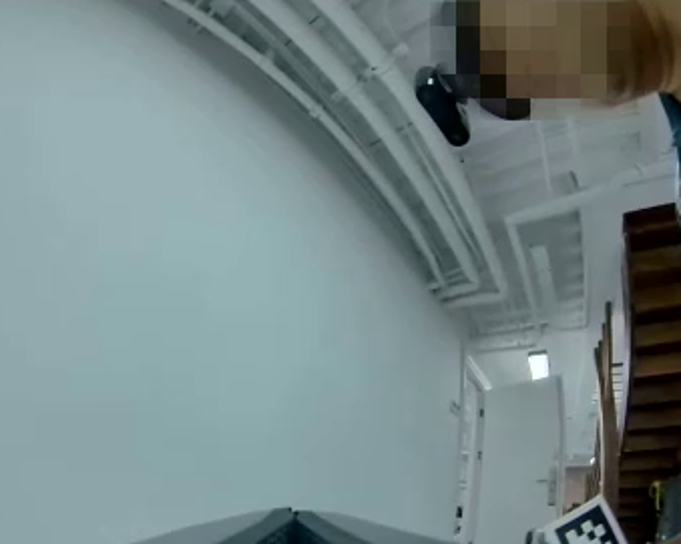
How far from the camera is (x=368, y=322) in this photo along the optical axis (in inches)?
54.14

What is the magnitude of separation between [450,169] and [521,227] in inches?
38.64

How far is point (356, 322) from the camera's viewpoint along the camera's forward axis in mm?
1301

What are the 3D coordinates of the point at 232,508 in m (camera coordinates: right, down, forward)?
(-0.269, 0.601, 0.585)

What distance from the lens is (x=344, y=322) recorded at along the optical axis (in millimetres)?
1228

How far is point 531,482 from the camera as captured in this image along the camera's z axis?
2.051 metres

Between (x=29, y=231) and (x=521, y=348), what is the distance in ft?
11.432

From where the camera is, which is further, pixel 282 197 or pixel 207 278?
pixel 282 197

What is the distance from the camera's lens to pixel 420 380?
5.520ft

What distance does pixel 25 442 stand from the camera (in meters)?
0.316

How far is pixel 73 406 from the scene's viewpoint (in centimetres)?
41.6

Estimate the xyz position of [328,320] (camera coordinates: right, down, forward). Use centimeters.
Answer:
(-4.4, 18.0, 114.5)

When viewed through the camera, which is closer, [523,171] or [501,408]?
[523,171]

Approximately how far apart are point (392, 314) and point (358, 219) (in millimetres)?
513

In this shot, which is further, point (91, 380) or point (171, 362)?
point (171, 362)

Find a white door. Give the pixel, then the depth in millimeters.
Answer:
(511,450), 2383 millimeters

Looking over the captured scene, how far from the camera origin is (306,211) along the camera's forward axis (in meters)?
1.251

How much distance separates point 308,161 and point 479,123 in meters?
0.949
